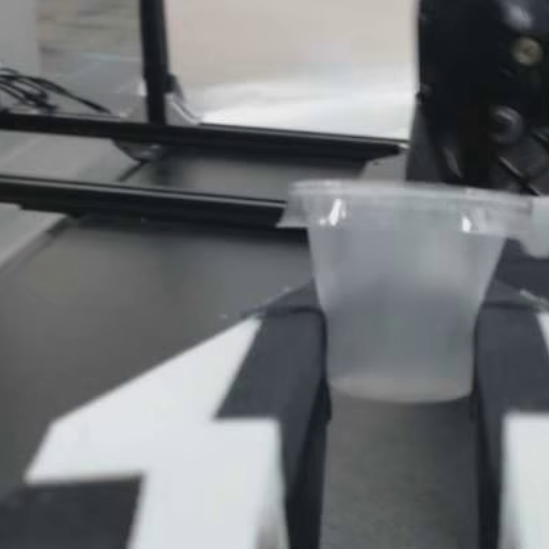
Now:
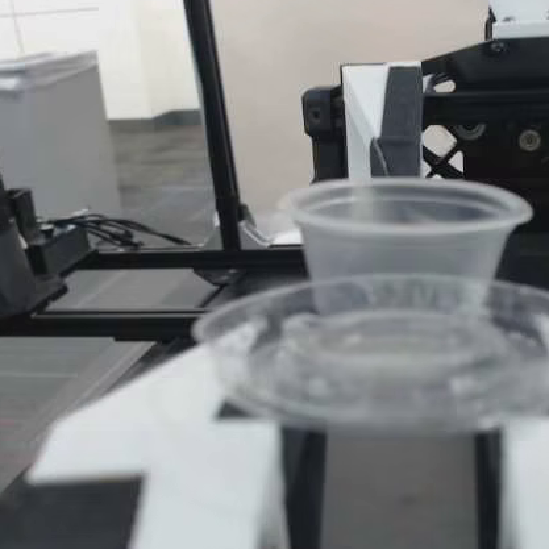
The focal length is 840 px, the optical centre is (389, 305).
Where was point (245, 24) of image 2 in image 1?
out of view
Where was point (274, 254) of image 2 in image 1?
[203, 133]
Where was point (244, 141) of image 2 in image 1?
[178, 5]
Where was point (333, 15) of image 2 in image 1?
out of view
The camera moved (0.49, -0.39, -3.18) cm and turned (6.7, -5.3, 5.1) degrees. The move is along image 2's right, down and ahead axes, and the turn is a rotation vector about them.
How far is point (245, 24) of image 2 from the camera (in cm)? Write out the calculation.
Same point in image 1: out of view, so can't triangulate
Depth by eye ≈ 85.0 cm
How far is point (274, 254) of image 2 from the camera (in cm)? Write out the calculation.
Same point in image 1: (203, 133)
Lens distortion: small
Without the rotation = (203, 133) rotated by (-6.7, 5.3, -5.1) degrees = (276, 248)
Parallax in y = 248 - 254 = -6 px, too small to triangulate
Depth by eye ≈ 84.6 cm
